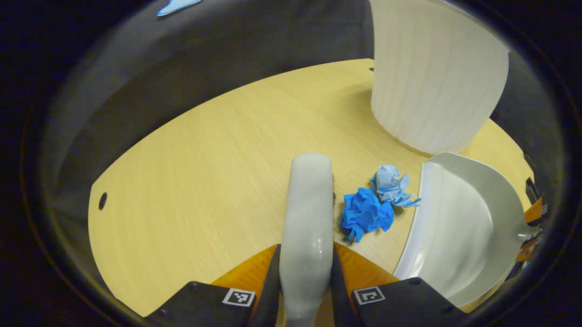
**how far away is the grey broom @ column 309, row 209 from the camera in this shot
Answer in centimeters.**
12.2 centimeters.

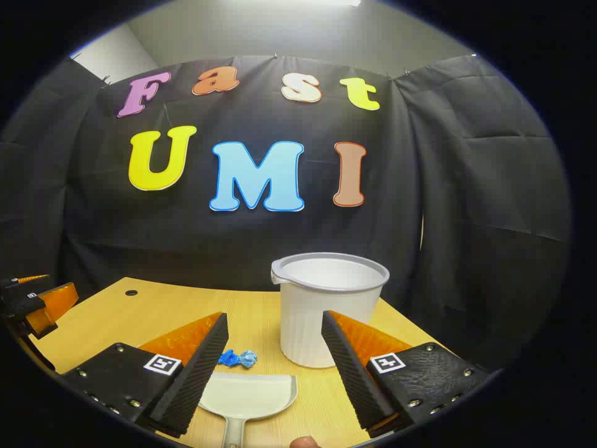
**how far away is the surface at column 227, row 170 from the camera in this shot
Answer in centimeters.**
59.0 centimeters.

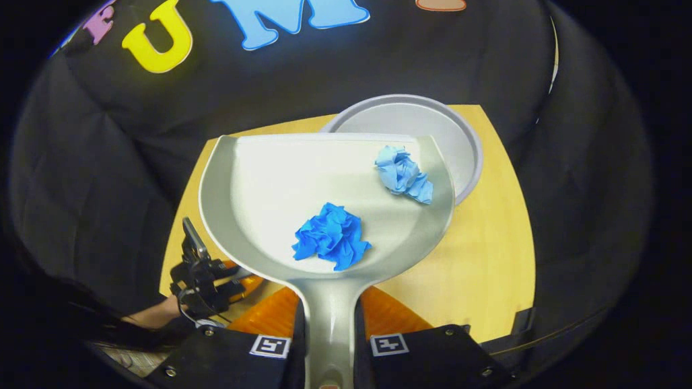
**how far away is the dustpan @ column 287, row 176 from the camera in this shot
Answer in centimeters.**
18.3 centimeters.

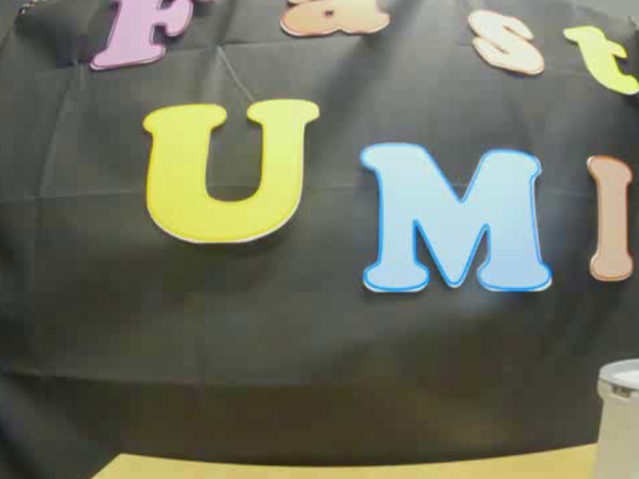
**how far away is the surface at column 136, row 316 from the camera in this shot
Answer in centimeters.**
70.8 centimeters.

